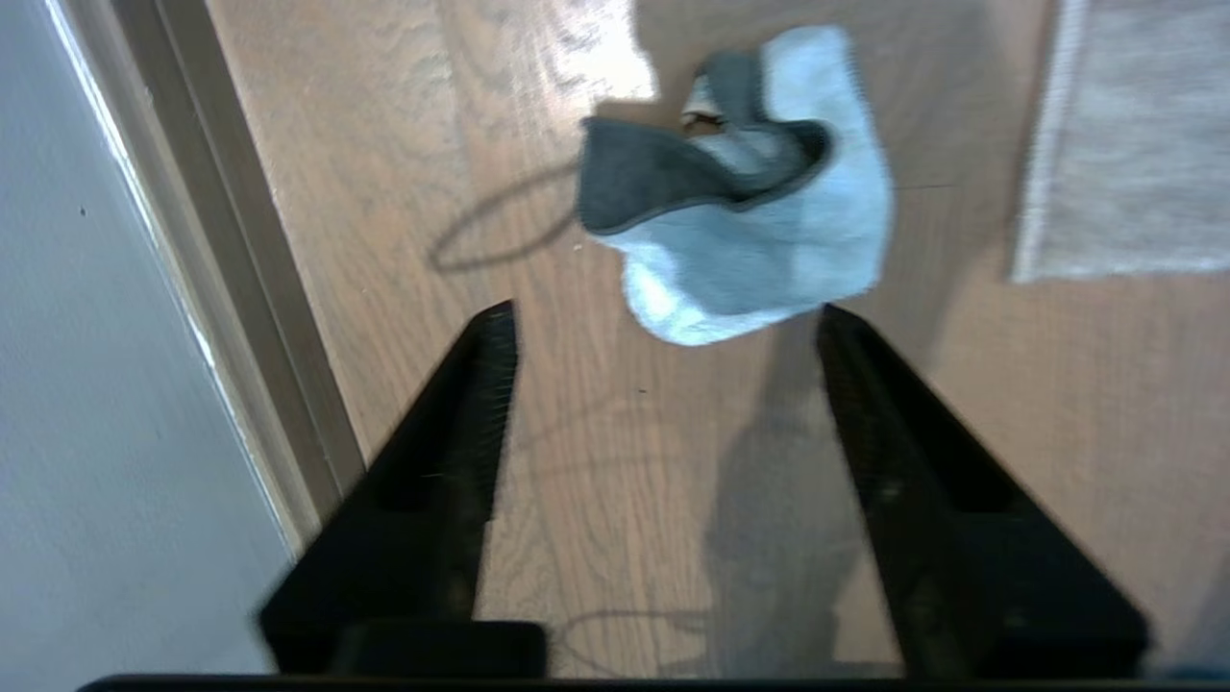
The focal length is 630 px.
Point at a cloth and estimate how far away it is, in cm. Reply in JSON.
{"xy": [741, 212], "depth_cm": 25.9}
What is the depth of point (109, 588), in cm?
25.8
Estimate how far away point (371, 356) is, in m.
0.391
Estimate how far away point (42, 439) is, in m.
0.232
